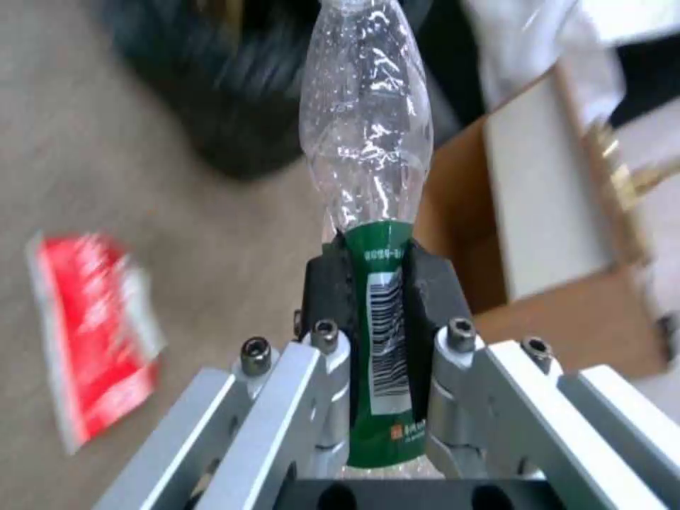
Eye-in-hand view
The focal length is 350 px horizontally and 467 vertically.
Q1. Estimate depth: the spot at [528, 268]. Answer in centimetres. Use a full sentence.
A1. The camera sees the spot at [528, 268] at a depth of 58.5 cm.

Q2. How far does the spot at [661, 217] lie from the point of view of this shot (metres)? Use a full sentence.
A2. From where the picture was taken, the spot at [661, 217] is about 0.778 m away.

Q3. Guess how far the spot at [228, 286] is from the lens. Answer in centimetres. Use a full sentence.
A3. From where the picture was taken, the spot at [228, 286] is about 52.8 cm away.

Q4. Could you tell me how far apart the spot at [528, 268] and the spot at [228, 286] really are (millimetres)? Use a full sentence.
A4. In the real scene, the spot at [528, 268] and the spot at [228, 286] are separated by 497 mm, point to point.

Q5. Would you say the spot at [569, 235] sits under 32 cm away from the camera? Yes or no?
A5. No.

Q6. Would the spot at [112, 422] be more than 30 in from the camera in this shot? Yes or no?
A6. No.

